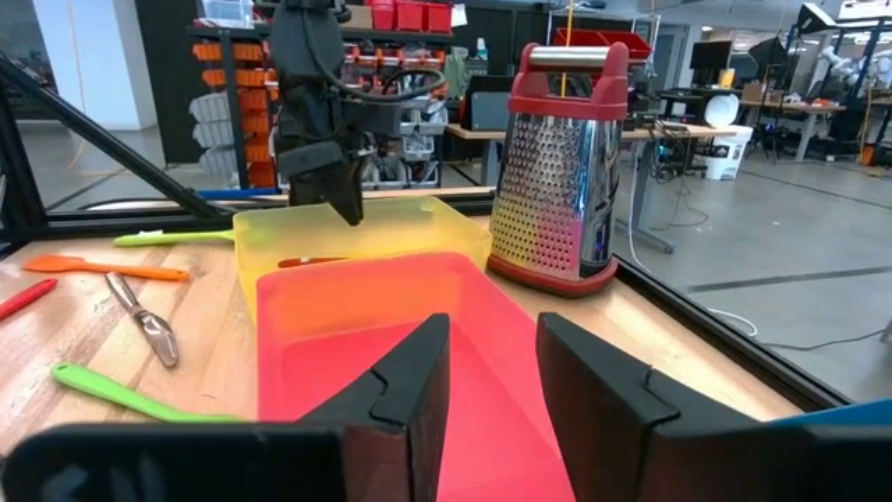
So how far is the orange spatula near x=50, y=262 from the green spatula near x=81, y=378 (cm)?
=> Around 29.3 centimeters.
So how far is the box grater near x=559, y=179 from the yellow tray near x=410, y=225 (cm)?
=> Around 23.6 centimeters.
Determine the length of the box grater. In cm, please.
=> It's 25.8 centimeters long.
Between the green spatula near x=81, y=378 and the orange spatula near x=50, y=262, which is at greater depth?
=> The orange spatula, it's more distant.
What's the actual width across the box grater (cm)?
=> 12.6 centimeters, roughly.
